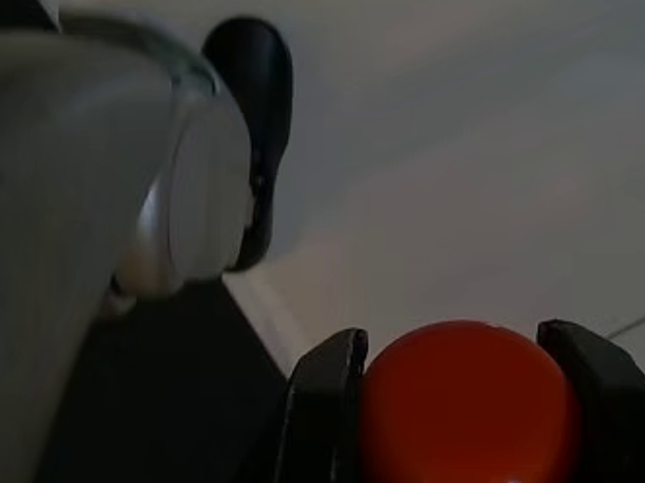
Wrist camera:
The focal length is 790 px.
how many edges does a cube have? 12 edges
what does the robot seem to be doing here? gripping or picking something up
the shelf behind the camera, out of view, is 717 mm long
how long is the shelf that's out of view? 717 mm
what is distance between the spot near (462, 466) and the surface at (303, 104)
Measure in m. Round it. 0.55 m
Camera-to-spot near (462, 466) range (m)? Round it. 0.08 m
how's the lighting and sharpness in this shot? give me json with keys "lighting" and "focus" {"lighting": "dim", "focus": "soft"}
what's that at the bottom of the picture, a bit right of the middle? a rounded red-orange object
